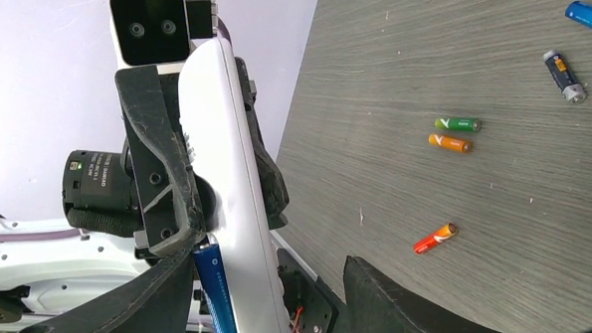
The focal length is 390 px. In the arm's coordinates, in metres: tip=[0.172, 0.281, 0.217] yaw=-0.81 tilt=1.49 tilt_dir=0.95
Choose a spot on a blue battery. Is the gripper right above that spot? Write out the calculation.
Blue battery: at (208, 259)
Spot straight below the gripper: (267, 261)
Offset right in the image ~ -0.001 m
Offset up in the image ~ -0.003 m
Image right, in the arm's axes = (cos(yaw), sin(yaw)) = (cos(-0.81), sin(-0.81)) = (0.689, -0.724)
Image up, in the arm's axes = (-sin(yaw), cos(yaw)) = (0.724, 0.689)
Move = offset right * image right + offset up * image up = -0.001 * (0.689, -0.724) + (-0.003) * (0.724, 0.689) = (-0.003, -0.001) m
New position = tip + move = (0.172, 0.281) + (-0.003, -0.001) = (0.169, 0.280) m
Distance to move = sqrt((-0.003)**2 + (-0.001)**2) = 0.003 m
Lined up (within 0.02 m)? 0.003 < 0.02, so yes
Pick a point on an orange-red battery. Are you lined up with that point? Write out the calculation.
Orange-red battery: at (447, 232)
Spot straight below the gripper: (267, 261)
Offset right in the image ~ -0.078 m (measured in the arm's xy plane; from this camera angle, the point appears right of the landing spot)
Offset up in the image ~ 0.082 m
Image right, in the arm's axes = (cos(yaw), sin(yaw)) = (cos(-0.81), sin(-0.81)) = (0.689, -0.724)
Image up, in the arm's axes = (-sin(yaw), cos(yaw)) = (0.724, 0.689)
Move = offset right * image right + offset up * image up = -0.078 * (0.689, -0.724) + 0.082 * (0.724, 0.689) = (0.006, 0.113) m
New position = tip + move = (0.172, 0.281) + (0.006, 0.113) = (0.178, 0.394) m
Distance to move = sqrt(0.006**2 + 0.113**2) = 0.113 m
Lined up (within 0.02 m)? 0.113 >= 0.02, so no
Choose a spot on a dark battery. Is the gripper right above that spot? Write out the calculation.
Dark battery: at (573, 90)
Spot straight below the gripper: (267, 261)
Offset right in the image ~ 0.041 m
Offset up in the image ~ 0.128 m
Image right, in the arm's axes = (cos(yaw), sin(yaw)) = (cos(-0.81), sin(-0.81)) = (0.689, -0.724)
Image up, in the arm's axes = (-sin(yaw), cos(yaw)) = (0.724, 0.689)
Move = offset right * image right + offset up * image up = 0.041 * (0.689, -0.724) + 0.128 * (0.724, 0.689) = (0.121, 0.059) m
New position = tip + move = (0.172, 0.281) + (0.121, 0.059) = (0.293, 0.340) m
Distance to move = sqrt(0.121**2 + 0.059**2) = 0.135 m
Lined up (within 0.02 m)? 0.135 >= 0.02, so no
